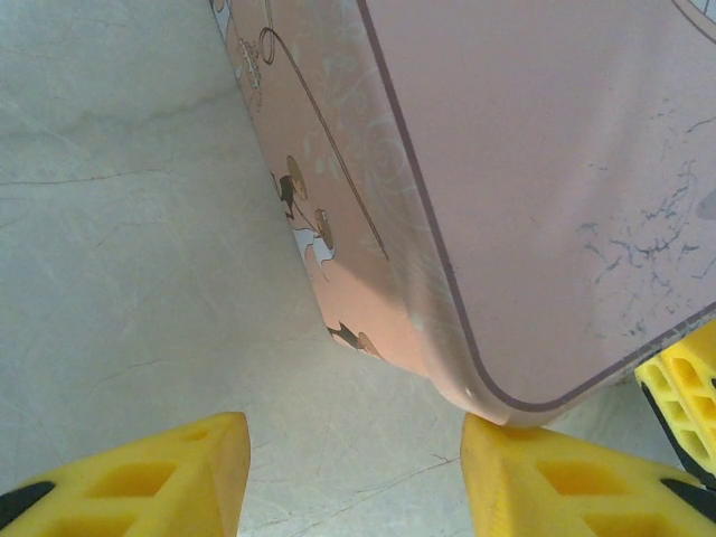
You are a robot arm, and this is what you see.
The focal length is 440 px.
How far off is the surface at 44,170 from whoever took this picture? 12.2 centimetres
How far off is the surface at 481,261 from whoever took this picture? 7.3 centimetres
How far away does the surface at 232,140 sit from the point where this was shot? 14.0 centimetres
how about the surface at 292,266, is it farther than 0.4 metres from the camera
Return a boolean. false
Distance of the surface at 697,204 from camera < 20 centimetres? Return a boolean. true
